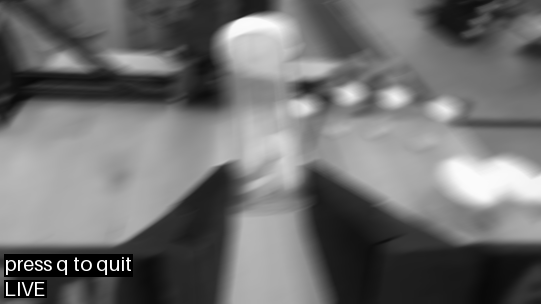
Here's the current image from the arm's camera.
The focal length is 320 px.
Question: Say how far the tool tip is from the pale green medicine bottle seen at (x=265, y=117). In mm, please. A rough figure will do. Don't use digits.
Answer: Twenty-two millimetres

